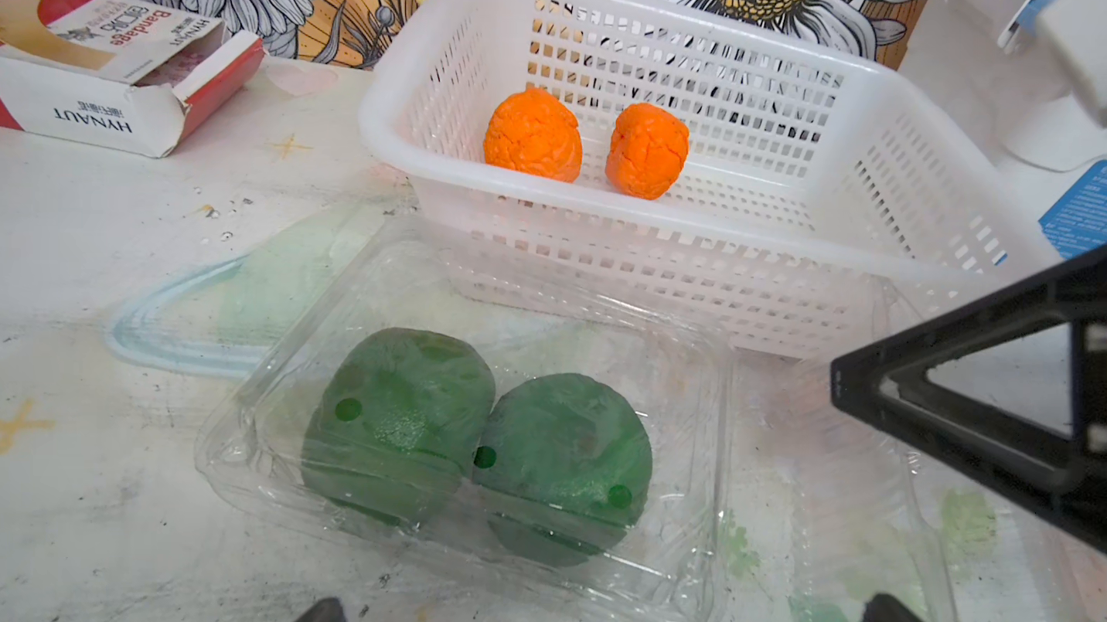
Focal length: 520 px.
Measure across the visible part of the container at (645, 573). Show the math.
Real size ≈ 22.9 cm
Opposite edges: (273, 347), (723, 488)
Apparent size = √((723 − 273)² + (488 − 347)²) = 472 px
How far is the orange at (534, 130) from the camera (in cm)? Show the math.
Real size ≈ 5.9 cm
Opposite edges: (490, 120), (581, 141)
Apparent size = √((581 − 490)² + (141 − 120)²) = 93 px
Distance from the camera = focal length × real size ÷ apparent size = 520 × 5.9 ÷ 93 = 33.0 cm
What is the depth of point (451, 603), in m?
0.200
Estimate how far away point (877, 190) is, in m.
0.391
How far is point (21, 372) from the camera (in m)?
0.220
